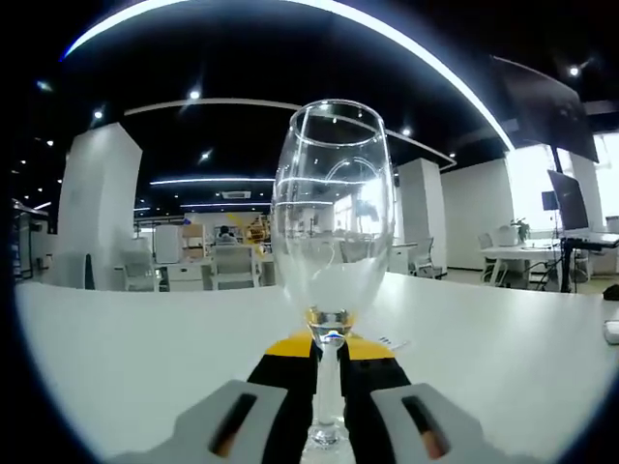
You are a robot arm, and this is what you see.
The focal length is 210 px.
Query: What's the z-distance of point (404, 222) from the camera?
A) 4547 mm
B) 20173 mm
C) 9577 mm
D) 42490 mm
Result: A
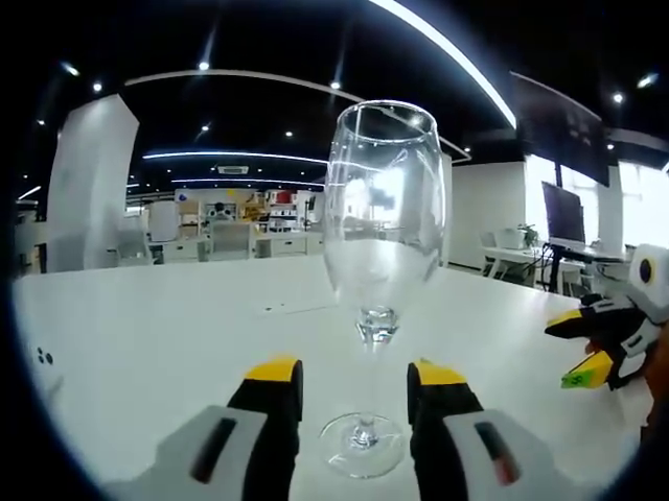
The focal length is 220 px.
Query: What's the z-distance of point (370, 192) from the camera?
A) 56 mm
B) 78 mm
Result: B
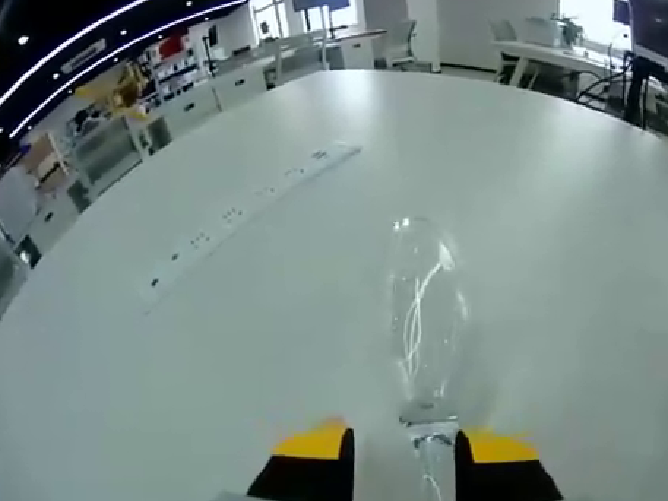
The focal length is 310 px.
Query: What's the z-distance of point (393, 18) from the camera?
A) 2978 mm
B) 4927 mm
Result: A
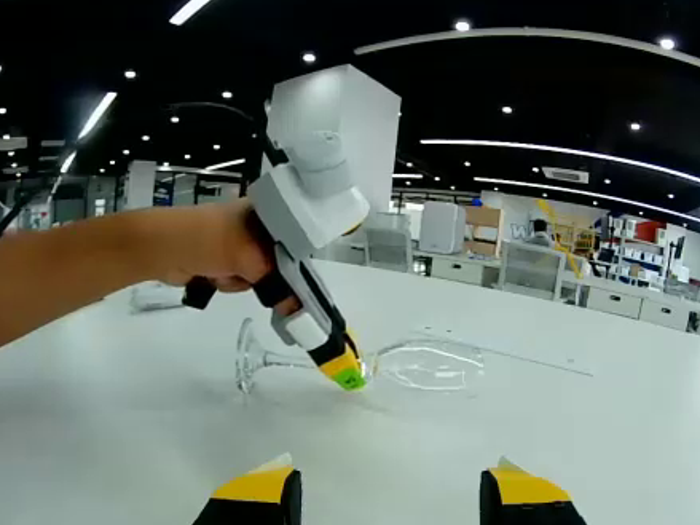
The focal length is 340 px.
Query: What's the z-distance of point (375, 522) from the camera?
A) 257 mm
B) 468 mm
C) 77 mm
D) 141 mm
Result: D
